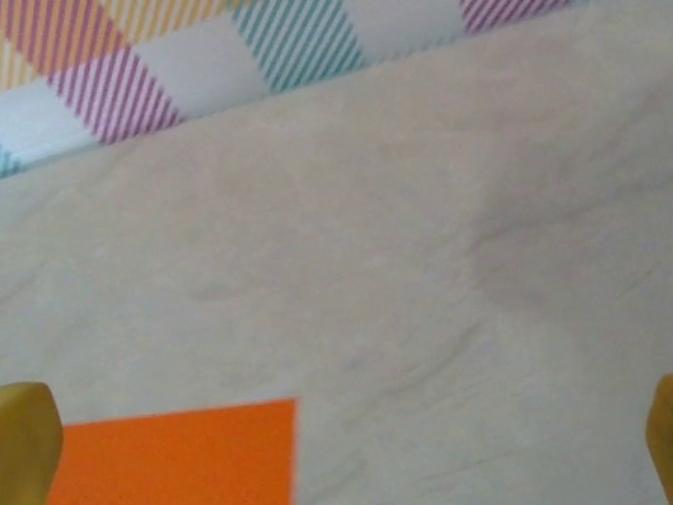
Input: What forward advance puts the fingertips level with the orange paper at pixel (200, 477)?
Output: 154 mm
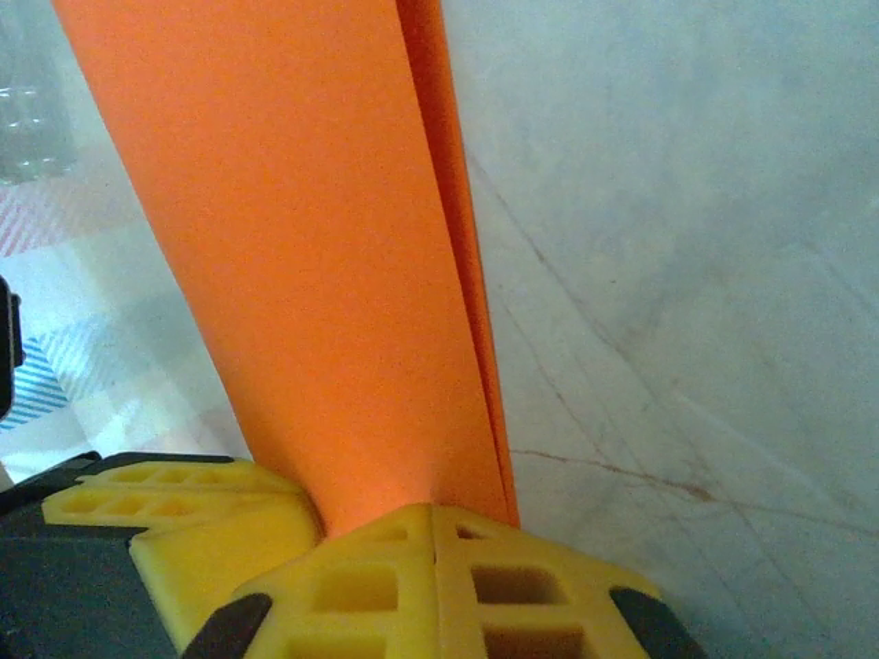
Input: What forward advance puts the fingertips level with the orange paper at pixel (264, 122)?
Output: 9 mm
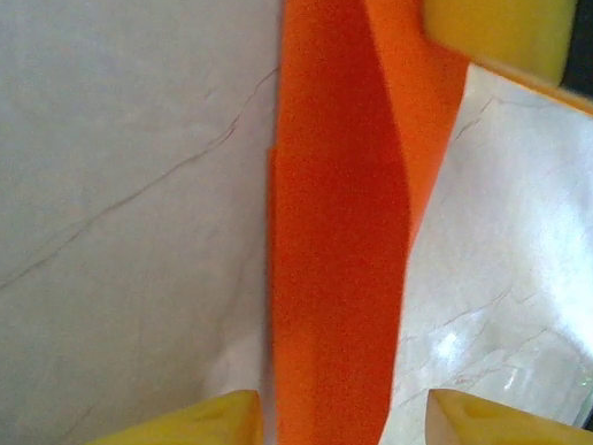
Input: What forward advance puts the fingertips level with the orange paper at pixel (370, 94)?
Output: 46 mm
